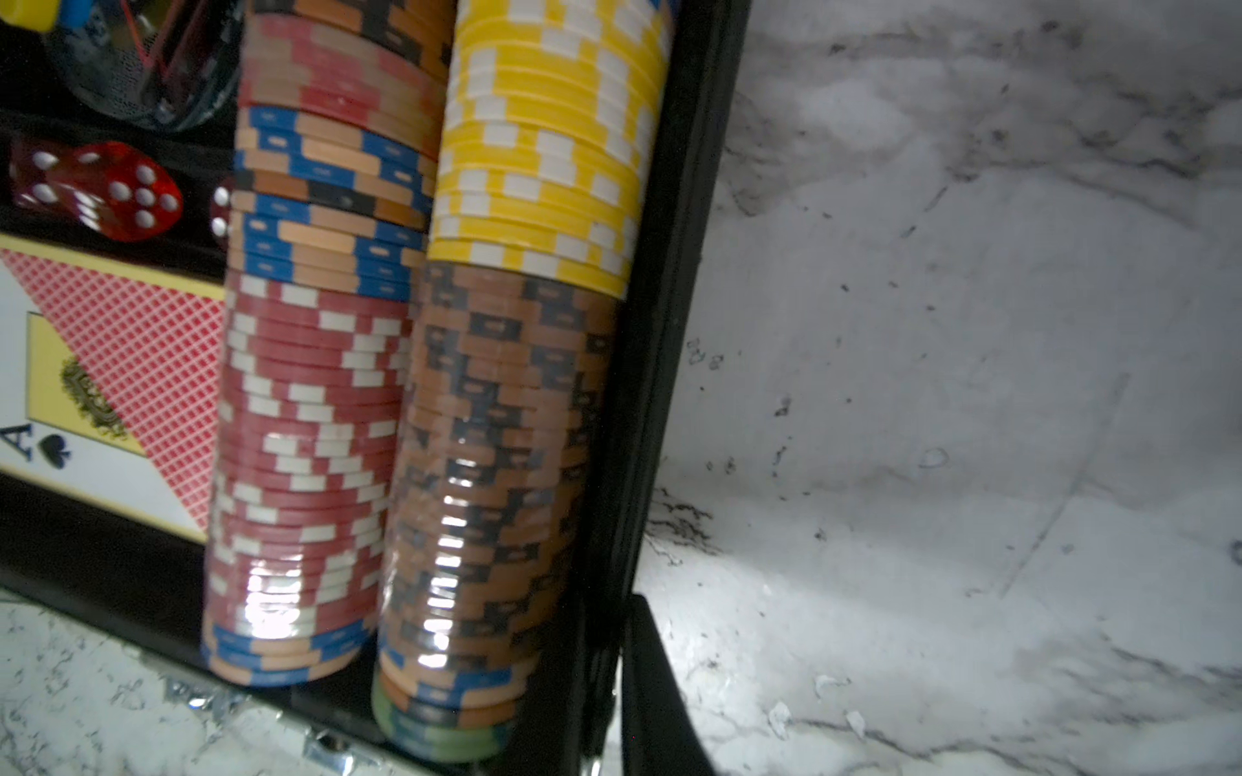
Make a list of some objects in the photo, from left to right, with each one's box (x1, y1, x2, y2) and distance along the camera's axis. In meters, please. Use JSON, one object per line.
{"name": "red poker chip", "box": [214, 486, 388, 526], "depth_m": 0.077}
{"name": "red poker chip", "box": [217, 397, 399, 440], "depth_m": 0.077}
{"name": "red poker chip", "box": [217, 457, 392, 493], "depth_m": 0.079}
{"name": "red poker chip", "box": [217, 424, 398, 458], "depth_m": 0.076}
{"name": "red poker chip", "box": [217, 438, 395, 475], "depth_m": 0.076}
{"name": "red poker chip", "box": [221, 366, 404, 406], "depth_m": 0.076}
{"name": "red poker chip", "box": [221, 383, 401, 424], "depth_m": 0.075}
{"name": "red poker chip", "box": [223, 348, 408, 388], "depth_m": 0.075}
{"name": "red poker chip", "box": [225, 329, 409, 371], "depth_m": 0.074}
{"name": "red poker chip", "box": [226, 311, 410, 353], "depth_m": 0.074}
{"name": "red poker chip", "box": [226, 270, 409, 320], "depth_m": 0.074}
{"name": "yellow poker chip", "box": [428, 239, 627, 300], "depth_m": 0.066}
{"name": "yellow poker chip", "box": [431, 215, 631, 277], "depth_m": 0.066}
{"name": "yellow poker chip", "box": [433, 192, 634, 257], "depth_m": 0.066}
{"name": "yellow poker chip", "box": [437, 169, 638, 240], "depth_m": 0.065}
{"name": "yellow poker chip", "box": [440, 122, 648, 217], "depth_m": 0.065}
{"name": "yellow poker chip", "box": [444, 96, 650, 171], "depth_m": 0.069}
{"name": "yellow poker chip", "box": [448, 70, 657, 148], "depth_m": 0.069}
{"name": "yellow poker chip", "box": [454, 19, 667, 108], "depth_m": 0.064}

